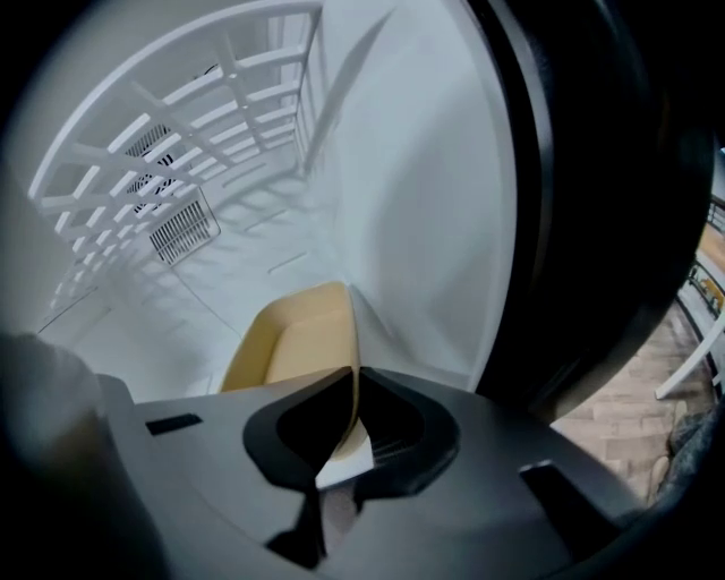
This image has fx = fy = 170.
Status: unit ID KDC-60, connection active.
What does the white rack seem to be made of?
It seems to be made of white plastic or coated wire.

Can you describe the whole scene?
A gripper is holding the edge of a tan container inside a white, fridge-like compartment. A white rack with a grid of openings is on the left, and there is a slatted vent on the back wall. On the right, past a dark edge, part of a room with a wood-look floor can be seen.

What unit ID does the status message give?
The unit ID is KDC-60.

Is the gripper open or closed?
The gripper is closed on the edge of something.

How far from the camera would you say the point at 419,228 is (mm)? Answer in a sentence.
Seen from the camera, the point at 419,228 lies at a depth of 56 mm.

